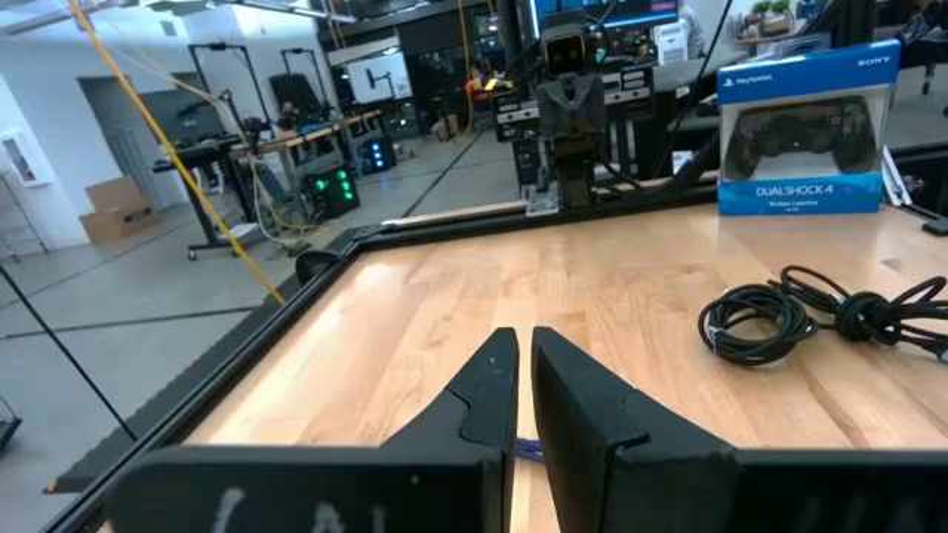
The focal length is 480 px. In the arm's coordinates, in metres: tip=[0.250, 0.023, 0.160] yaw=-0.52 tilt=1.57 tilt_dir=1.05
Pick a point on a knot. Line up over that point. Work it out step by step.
Knot: at (864, 323)
Going straight down, the gripper lands: below the image
Gap right in the image: about 0.243 m
Gap up in the image: about 0.213 m
Image right, in the arm's axes = (cos(yaw), sin(yaw)) = (cos(-0.52), sin(-0.52)) = (0.868, -0.497)
Image up, in the arm's axes = (-sin(yaw), cos(yaw)) = (0.497, 0.868)
Move = gap right * image right + gap up * image up = 0.243 * (0.868, -0.497) + 0.213 * (0.497, 0.868) = (0.317, 0.064) m
Target = tip + move = (0.250, 0.023) + (0.317, 0.064) = (0.567, 0.087) m
Distance to move = sqrt(0.317^2 + 0.064^2) = 0.323 m
Lined up already (within 0.02 m)? 0.323 >= 0.02, so no
